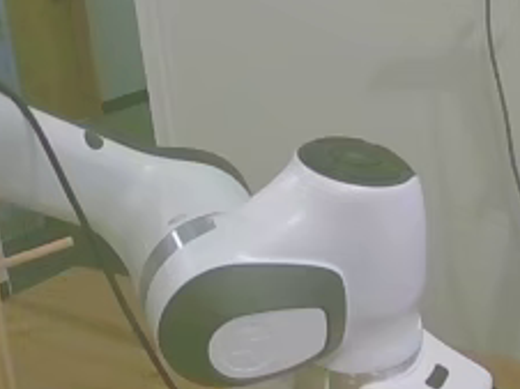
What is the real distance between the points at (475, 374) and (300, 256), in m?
0.161
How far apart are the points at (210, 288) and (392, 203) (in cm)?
11.3
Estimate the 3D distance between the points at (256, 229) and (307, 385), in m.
0.130
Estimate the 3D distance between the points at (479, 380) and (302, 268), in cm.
16.0
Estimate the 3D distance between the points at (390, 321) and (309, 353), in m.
0.060
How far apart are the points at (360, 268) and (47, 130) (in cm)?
20.2
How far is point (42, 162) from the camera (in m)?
0.548
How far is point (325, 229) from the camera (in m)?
0.507
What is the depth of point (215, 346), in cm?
49.8
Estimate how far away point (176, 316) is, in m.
0.497
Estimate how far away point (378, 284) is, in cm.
52.4
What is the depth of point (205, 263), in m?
0.499
